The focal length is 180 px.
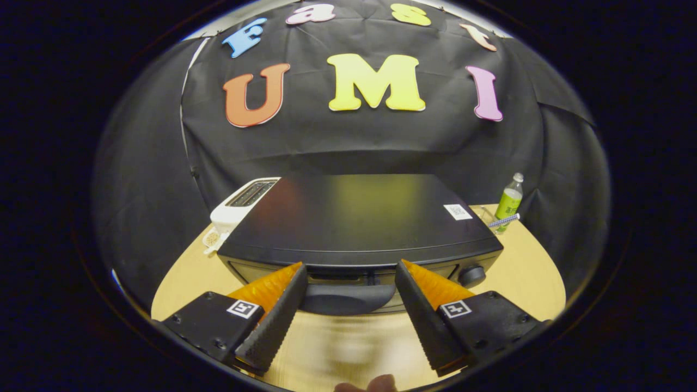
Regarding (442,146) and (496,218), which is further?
(442,146)

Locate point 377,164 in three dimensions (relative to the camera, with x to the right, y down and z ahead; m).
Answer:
(0.086, -0.146, 0.630)

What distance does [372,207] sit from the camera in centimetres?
22.3

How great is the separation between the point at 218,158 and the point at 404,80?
35.37 inches

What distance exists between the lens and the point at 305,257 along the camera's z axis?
0.15 metres

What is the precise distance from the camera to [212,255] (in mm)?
336

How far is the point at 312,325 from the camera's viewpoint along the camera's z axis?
209 millimetres

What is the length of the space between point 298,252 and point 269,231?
5.5 centimetres

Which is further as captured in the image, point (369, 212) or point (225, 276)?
point (225, 276)

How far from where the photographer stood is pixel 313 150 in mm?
619

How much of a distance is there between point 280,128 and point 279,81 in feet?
0.80

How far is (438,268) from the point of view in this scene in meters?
0.14

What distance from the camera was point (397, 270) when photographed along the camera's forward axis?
0.14m

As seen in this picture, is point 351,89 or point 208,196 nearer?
point 351,89

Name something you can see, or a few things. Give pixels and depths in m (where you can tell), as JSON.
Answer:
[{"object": "small white sticker", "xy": [457, 212], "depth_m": 0.201}, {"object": "small green bottle", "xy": [510, 200]}, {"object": "wooden table", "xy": [523, 267]}, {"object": "black toaster oven", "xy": [353, 218], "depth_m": 0.204}, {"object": "white slot toaster", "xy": [240, 209], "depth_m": 0.303}, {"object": "round knob", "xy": [471, 275], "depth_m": 0.137}]

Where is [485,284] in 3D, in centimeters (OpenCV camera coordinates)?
(27.0, 19.9, 23.4)

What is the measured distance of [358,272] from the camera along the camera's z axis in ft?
0.46

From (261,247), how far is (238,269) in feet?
0.18
